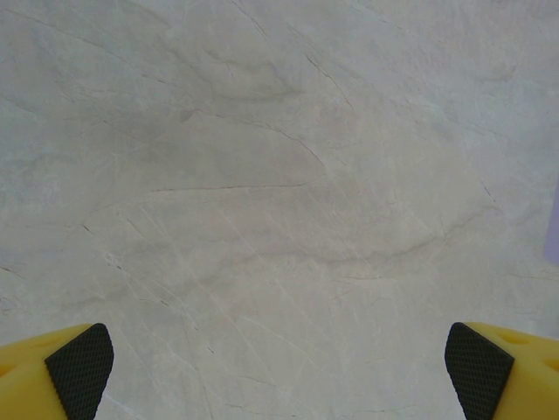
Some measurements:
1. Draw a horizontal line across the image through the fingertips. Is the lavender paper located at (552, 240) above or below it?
In the image, the lavender paper located at (552, 240) is above the fingertips.
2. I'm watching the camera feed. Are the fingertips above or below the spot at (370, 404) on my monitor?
The fingertips appear above the spot at (370, 404) in the photo.
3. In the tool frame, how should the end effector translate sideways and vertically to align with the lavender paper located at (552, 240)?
The sideways and vertical offset from the gripper's axis to the lavender paper located at (552, 240) is 26.3 centimeters right and 9.3 centimeters down.
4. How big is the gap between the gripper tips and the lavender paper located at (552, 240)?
About 34.8 centimeters from the lavender paper located at (552, 240).
